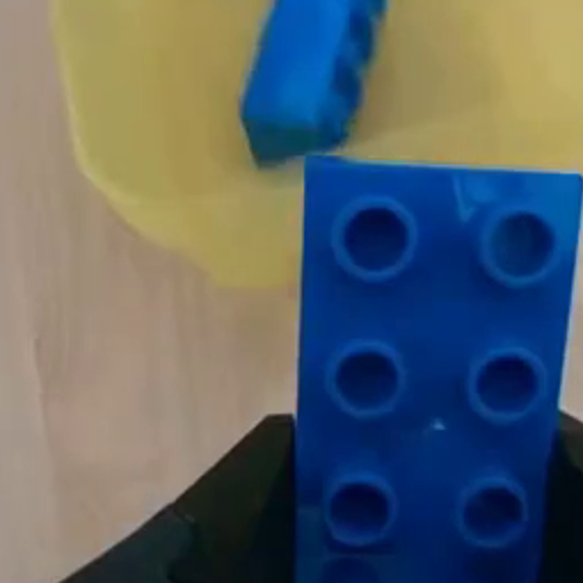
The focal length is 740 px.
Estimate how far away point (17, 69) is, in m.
0.221
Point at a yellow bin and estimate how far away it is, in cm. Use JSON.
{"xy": [558, 3], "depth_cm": 21.7}
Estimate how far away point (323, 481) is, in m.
0.087
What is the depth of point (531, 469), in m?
0.087
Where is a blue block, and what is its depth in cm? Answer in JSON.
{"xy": [437, 243], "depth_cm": 8.2}
